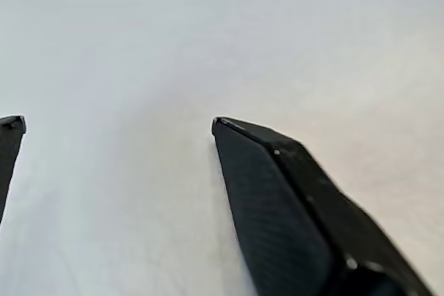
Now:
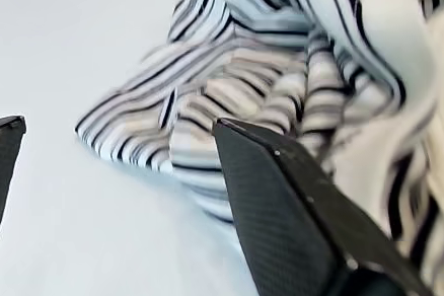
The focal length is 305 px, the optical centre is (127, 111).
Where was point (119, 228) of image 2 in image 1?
hidden
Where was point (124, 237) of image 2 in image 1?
hidden
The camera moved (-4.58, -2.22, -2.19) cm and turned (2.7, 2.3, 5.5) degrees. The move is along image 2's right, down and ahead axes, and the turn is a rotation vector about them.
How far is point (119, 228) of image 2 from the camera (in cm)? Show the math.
Match in image 1: hidden, so can't triangulate
Depth by eye ~ 15.9 cm
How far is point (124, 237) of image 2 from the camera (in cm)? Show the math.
Match in image 1: hidden, so can't triangulate
Depth by eye ~ 15.5 cm
